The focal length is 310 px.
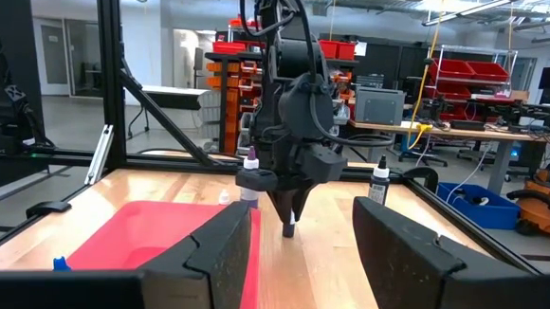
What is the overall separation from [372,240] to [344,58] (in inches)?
88.17

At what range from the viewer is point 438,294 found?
0.201ft

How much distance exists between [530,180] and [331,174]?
2591mm

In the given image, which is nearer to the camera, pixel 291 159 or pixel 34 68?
pixel 291 159

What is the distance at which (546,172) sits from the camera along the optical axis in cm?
220.4

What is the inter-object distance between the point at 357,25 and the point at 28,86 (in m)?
3.818

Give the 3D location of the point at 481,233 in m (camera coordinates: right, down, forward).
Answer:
(0.352, 0.135, 0.524)

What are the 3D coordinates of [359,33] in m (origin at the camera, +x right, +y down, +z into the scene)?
(1.180, -1.684, 4.288)

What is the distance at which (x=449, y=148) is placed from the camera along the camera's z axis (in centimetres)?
399.5

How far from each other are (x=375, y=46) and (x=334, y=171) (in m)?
3.564

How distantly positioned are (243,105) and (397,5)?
3.178 m

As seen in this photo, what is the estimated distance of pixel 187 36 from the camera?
4436 mm

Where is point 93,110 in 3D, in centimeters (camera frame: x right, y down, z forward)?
(-242.7, -58.9, 405.7)

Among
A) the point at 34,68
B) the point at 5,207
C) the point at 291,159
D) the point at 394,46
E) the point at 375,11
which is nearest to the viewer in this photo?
the point at 291,159

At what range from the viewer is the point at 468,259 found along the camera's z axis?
0.063 metres

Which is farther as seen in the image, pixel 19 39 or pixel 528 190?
pixel 528 190

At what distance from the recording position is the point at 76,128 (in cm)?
323.2

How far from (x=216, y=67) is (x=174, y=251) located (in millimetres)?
2412

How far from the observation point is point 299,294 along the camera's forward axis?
369 millimetres

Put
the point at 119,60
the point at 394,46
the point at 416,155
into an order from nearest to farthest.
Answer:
1. the point at 119,60
2. the point at 416,155
3. the point at 394,46

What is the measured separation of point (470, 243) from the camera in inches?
20.35

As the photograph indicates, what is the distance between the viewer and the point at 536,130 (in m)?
2.449

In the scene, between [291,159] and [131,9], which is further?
[131,9]
